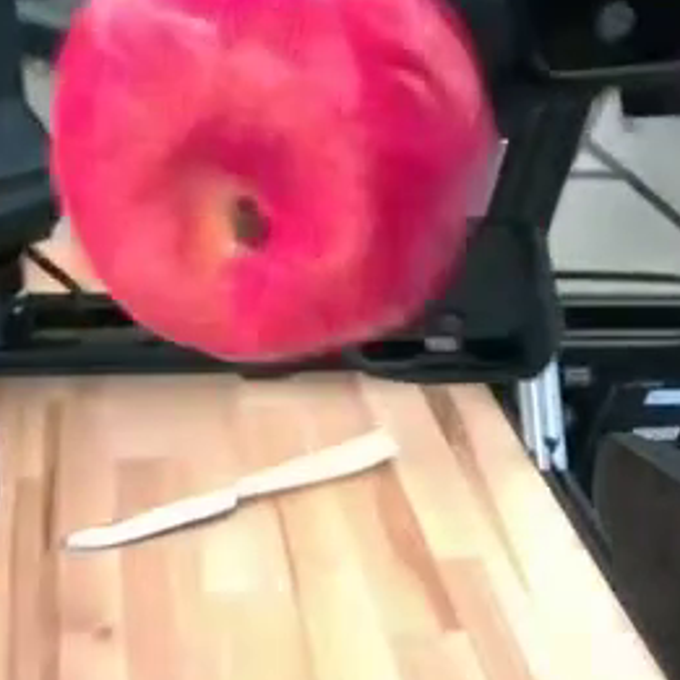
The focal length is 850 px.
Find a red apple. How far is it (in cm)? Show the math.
Location: (277, 141)
Opposite edges: (58, 192), (477, 77)
Apparent size = √((477 − 58)² + (192 − 77)²) = 434 px
True size ≈ 7.0 cm
Distance from the camera = focal length × true size ÷ apparent size = 850 × 7.0 ÷ 434 = 13.7 cm
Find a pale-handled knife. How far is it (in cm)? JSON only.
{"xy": [358, 454], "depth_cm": 53.6}
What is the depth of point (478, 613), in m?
0.452
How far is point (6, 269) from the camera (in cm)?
56.5
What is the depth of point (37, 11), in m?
0.797
